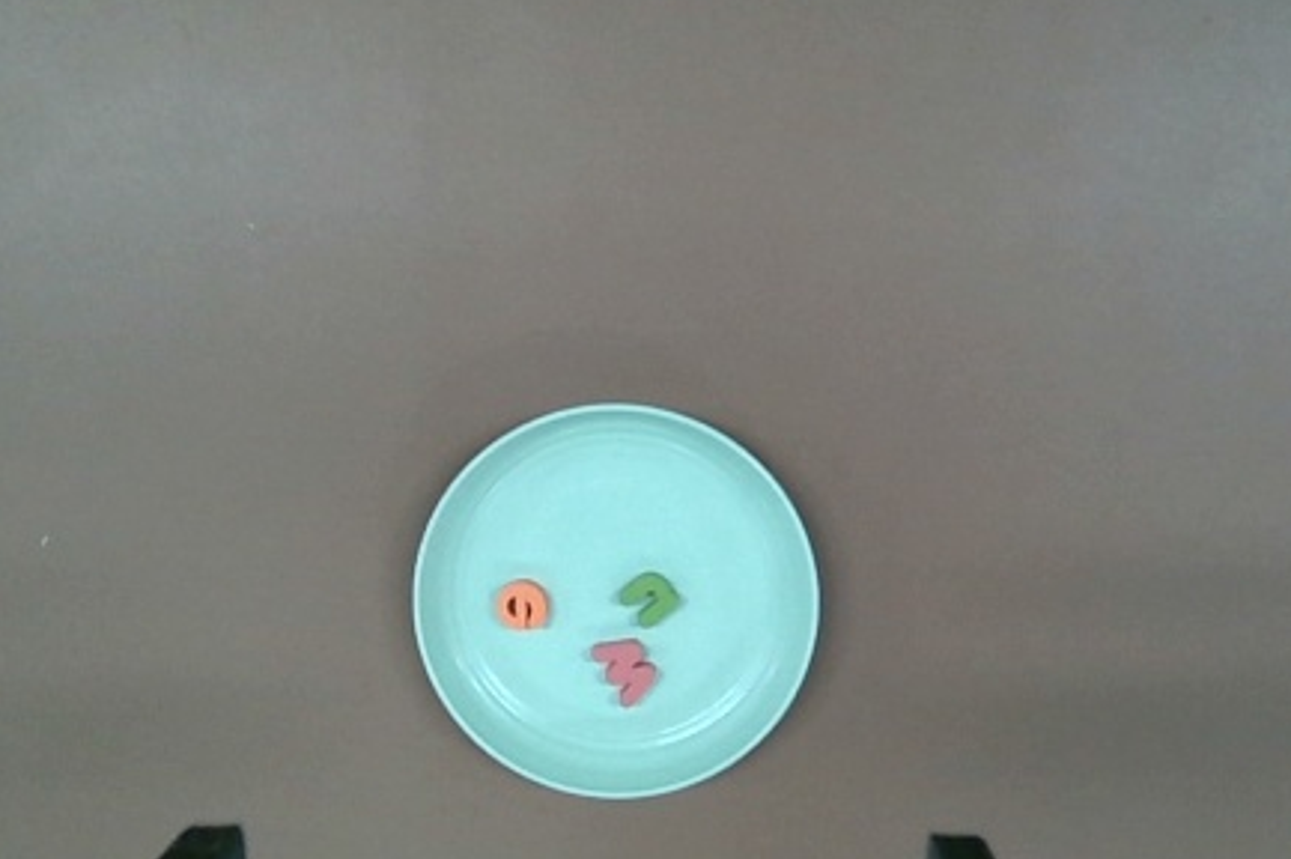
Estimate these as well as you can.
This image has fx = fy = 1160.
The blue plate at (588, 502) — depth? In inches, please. 22.7 inches.
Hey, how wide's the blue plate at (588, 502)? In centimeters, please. 19.9 centimeters.
